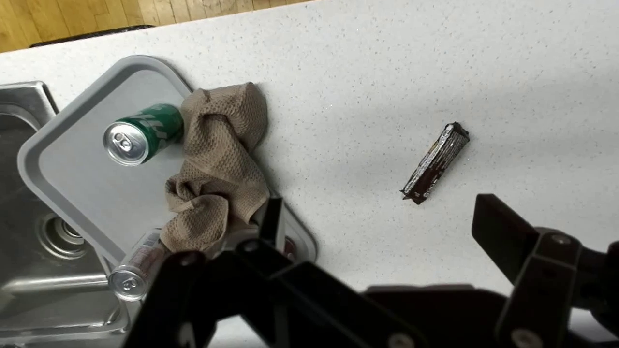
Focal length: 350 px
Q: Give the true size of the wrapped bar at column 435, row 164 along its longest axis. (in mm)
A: 122mm end to end.
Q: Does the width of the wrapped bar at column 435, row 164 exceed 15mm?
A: yes
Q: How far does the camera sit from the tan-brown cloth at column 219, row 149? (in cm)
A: It's roughly 45.2cm from the lens.
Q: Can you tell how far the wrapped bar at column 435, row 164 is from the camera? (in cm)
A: 48.1cm or so.
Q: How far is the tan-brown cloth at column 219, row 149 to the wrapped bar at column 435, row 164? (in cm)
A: approx 28.9cm
